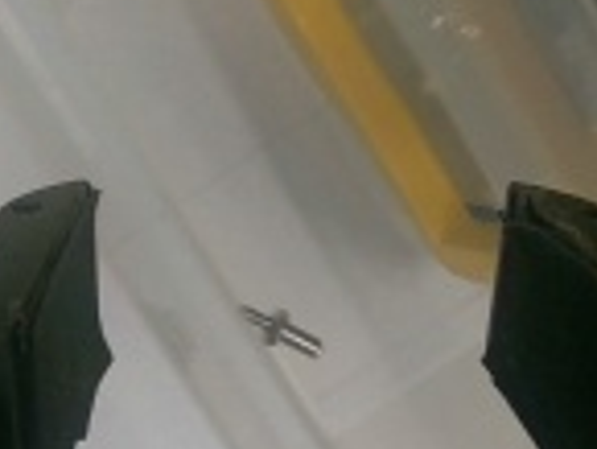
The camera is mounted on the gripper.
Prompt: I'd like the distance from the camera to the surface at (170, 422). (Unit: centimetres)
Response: Maybe 32.5 cm.

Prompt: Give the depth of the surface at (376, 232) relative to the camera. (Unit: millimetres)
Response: 337 mm from the camera.

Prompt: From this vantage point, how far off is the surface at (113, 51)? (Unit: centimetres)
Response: Roughly 30.9 cm from the viewpoint.

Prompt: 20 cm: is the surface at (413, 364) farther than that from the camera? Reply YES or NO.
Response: YES

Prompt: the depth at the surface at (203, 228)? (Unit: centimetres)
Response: It's roughly 32.2 cm from the lens.

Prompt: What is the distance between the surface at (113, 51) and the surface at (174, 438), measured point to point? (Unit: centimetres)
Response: Approximately 14.1 cm.

